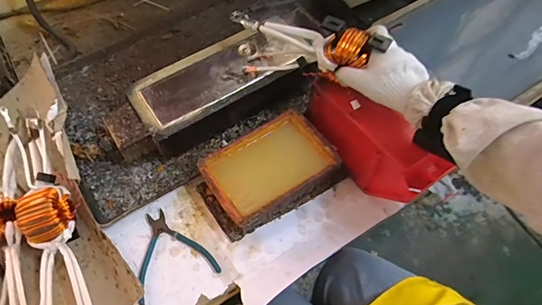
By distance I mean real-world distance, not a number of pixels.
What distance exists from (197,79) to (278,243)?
1.050 feet

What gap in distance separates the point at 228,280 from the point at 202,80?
347 millimetres

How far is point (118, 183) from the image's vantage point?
63.5 cm

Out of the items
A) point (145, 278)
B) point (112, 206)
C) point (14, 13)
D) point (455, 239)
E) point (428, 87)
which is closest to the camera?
point (428, 87)

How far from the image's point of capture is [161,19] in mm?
875

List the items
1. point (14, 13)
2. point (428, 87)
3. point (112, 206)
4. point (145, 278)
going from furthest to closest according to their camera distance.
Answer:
point (14, 13), point (112, 206), point (145, 278), point (428, 87)

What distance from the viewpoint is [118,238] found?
0.583m

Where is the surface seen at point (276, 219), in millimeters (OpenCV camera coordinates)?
(6, 112, 612)

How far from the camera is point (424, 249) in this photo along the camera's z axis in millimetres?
1492

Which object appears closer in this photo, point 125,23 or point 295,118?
point 295,118

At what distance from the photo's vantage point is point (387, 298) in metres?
0.612

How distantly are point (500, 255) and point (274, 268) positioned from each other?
129.8cm

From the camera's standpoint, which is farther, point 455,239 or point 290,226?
point 455,239

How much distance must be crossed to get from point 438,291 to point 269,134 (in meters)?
0.370

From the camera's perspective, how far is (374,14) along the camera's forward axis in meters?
0.973

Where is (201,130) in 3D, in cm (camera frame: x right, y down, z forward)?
(-12.7, -4.0, 64.9)

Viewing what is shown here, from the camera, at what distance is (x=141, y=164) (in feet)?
2.155

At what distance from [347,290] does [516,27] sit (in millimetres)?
974

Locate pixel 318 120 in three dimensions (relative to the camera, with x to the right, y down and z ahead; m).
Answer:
(0.080, -0.056, 0.663)

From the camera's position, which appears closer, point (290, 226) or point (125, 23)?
point (290, 226)

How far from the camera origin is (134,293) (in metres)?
0.533

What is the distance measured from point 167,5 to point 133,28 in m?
0.117

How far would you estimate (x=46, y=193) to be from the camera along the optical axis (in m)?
0.546
